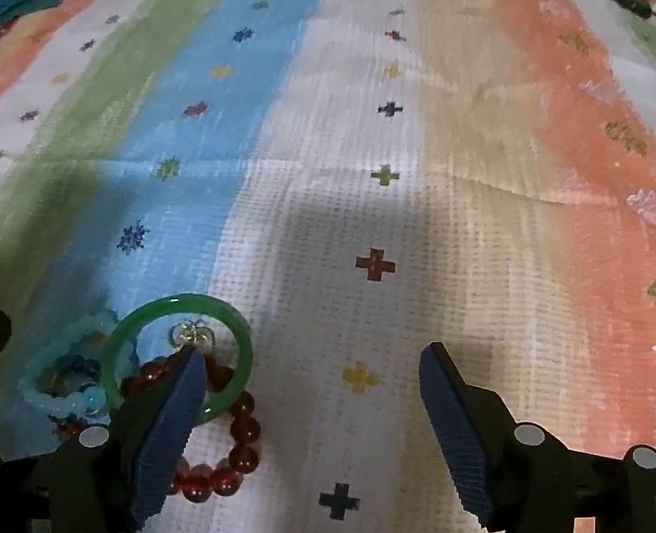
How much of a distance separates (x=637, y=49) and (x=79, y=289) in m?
0.577

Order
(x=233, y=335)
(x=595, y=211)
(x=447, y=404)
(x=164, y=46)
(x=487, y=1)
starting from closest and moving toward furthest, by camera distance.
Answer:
(x=447, y=404) < (x=233, y=335) < (x=595, y=211) < (x=164, y=46) < (x=487, y=1)

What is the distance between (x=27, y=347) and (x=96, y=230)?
0.086 m

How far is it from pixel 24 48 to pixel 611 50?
711mm

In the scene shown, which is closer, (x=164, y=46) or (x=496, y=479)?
(x=496, y=479)

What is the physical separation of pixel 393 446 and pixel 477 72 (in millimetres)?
281

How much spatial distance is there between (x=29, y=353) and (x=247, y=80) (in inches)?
9.82

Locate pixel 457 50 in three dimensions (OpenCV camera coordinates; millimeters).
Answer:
(112, -184, 315)

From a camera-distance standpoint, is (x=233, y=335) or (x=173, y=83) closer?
(x=233, y=335)

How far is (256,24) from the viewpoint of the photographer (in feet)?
1.148

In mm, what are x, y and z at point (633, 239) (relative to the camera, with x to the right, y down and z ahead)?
(191, -15, 211)

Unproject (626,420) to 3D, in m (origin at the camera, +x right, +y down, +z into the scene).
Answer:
(0.152, 0.079, 0.163)

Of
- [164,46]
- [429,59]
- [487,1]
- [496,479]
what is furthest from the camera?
[487,1]

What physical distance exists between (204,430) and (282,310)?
69 mm

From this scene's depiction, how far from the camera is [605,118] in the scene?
0.268 m

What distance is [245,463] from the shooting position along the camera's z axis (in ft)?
0.545

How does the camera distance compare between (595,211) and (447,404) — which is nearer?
(447,404)

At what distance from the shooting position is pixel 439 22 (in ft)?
1.122

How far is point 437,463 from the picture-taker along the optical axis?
16.2 centimetres

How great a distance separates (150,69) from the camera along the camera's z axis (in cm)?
32.4

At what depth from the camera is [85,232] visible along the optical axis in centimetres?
23.7

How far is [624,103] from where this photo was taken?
28.1 centimetres

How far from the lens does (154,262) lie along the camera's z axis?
0.222m
